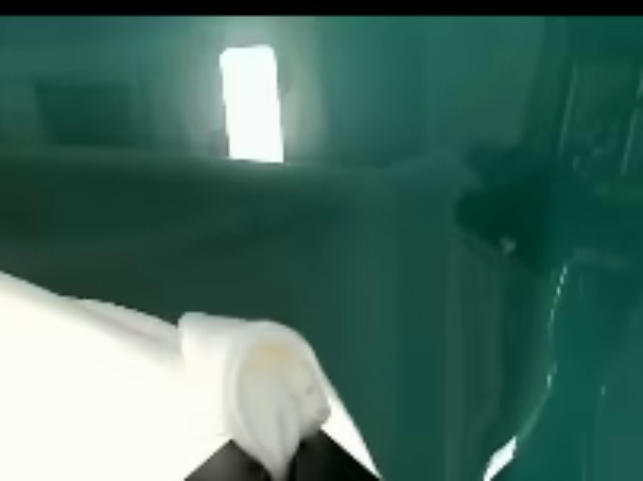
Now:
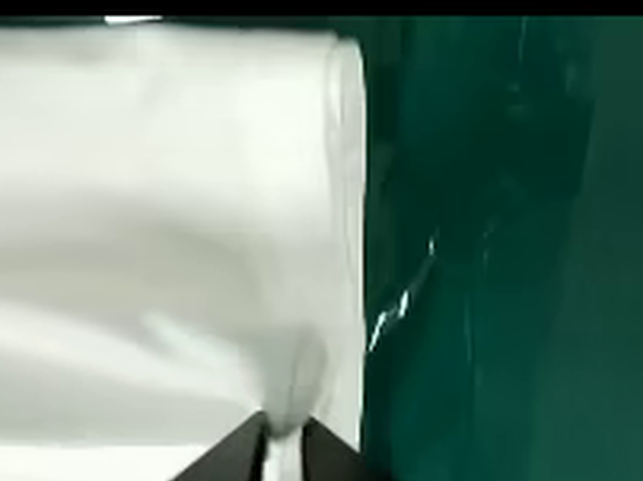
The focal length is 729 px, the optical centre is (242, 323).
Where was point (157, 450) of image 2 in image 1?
out of view
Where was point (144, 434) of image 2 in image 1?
out of view
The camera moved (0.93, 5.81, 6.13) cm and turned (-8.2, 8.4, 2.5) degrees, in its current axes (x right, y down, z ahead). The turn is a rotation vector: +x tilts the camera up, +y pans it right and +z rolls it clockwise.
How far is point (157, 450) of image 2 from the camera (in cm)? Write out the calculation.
Match in image 1: out of view, so can't triangulate
Depth by eye: about 28.1 cm
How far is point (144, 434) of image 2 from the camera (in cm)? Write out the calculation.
Match in image 1: out of view, so can't triangulate
Depth by eye: about 27.9 cm
